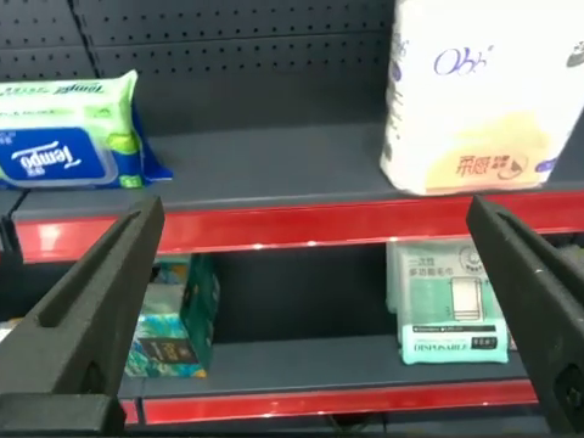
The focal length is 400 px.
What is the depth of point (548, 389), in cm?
8.7
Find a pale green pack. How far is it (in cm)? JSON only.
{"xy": [453, 316], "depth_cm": 64.4}
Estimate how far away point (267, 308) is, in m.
0.721
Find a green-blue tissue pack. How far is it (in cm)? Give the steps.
Position in the image: (39, 128)
Opposite edges: (38, 188), (39, 82)
Apparent size = √((39 − 38)² + (188 − 82)²) = 106 px
Actual size ≈ 9.6 cm
Depth = focal length × actual size ÷ apparent size = 400 × 9.6 ÷ 106 = 36.2 cm
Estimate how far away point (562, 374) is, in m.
0.082
